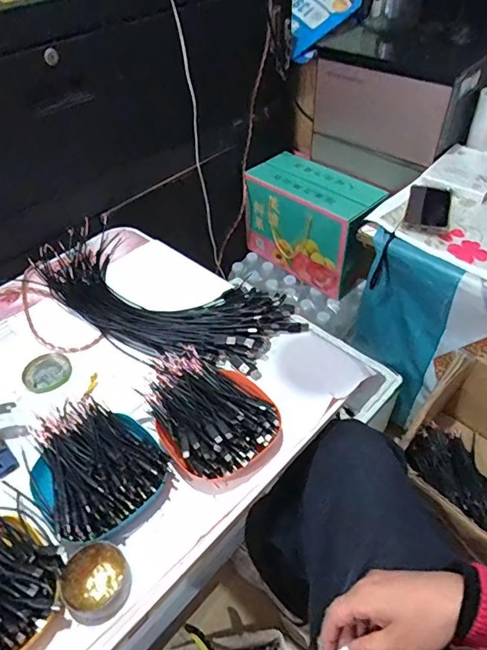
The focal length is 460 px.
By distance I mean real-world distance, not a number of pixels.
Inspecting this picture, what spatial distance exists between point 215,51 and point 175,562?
34.21 inches

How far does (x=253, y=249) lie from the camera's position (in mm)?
1276

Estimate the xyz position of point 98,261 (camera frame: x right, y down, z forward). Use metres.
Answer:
(-0.264, -0.117, 0.835)

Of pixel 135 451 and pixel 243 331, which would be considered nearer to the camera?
pixel 135 451

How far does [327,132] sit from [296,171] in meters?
0.113

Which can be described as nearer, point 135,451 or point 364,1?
point 135,451

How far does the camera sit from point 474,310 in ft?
2.502

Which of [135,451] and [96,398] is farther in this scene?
[96,398]

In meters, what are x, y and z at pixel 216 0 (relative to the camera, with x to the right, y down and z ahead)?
(-0.049, -0.591, 0.831)

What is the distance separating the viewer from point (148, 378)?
0.593 m

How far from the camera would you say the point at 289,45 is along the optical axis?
101.1cm

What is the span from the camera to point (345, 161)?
1.100 metres

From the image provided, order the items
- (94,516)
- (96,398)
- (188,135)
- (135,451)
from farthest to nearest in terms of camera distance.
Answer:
1. (188,135)
2. (96,398)
3. (135,451)
4. (94,516)

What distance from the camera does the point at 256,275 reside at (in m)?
1.230

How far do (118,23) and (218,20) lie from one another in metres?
0.198

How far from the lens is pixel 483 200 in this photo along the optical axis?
889 millimetres

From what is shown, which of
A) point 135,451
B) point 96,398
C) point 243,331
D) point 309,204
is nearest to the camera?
point 135,451

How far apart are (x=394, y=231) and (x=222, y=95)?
457 millimetres

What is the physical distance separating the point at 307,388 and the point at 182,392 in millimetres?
178

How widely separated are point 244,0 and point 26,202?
22.13 inches

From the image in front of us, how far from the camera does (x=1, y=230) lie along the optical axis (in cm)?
83.2

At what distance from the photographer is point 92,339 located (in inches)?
27.42

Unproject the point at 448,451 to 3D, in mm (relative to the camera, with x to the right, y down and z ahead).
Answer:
(334, 206, 741)
